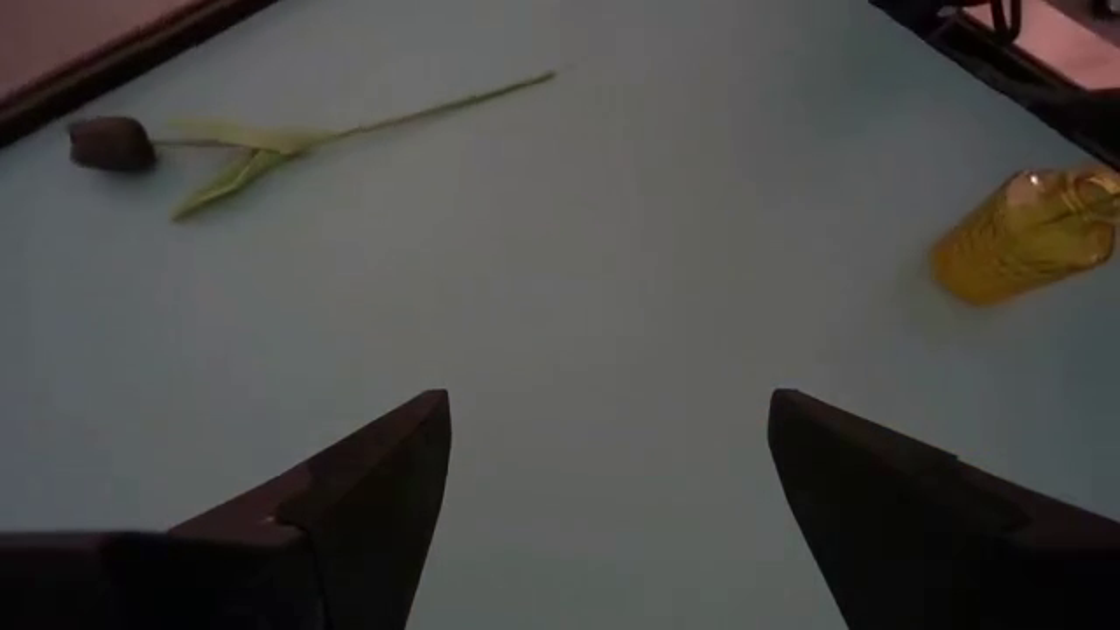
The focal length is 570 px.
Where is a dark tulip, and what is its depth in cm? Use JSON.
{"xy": [112, 144], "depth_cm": 35.4}
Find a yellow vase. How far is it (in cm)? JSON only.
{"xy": [1028, 237], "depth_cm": 34.9}
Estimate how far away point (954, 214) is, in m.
0.43
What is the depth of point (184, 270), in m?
0.35
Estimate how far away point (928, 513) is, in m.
0.07
